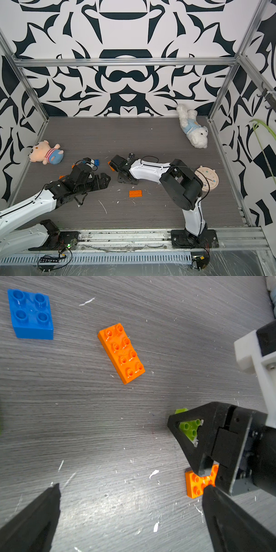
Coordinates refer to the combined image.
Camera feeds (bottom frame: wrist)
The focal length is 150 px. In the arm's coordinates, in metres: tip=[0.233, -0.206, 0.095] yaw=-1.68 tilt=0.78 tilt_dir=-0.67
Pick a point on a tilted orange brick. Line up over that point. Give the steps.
Tilted orange brick: at (122, 352)
Where the gripper would land: (93, 472)
Error right in the image: about 0.025 m
Error up in the image: about 0.129 m
Image right, in the arm's axes = (cos(yaw), sin(yaw)) = (cos(-1.68), sin(-1.68)) = (-0.109, -0.994)
Image up, in the arm's axes = (-sin(yaw), cos(yaw)) = (0.994, -0.109)
Move = error right * image right + error up * image up = 0.025 * (-0.109, -0.994) + 0.129 * (0.994, -0.109) = (0.126, -0.039) m
Goal = tip + move = (0.233, -0.206) + (0.126, -0.039) = (0.359, -0.245) m
Distance to move = sqrt(0.126^2 + (-0.039)^2) = 0.132 m
Lined up before the move (within 0.02 m)? 0.132 >= 0.02, so no
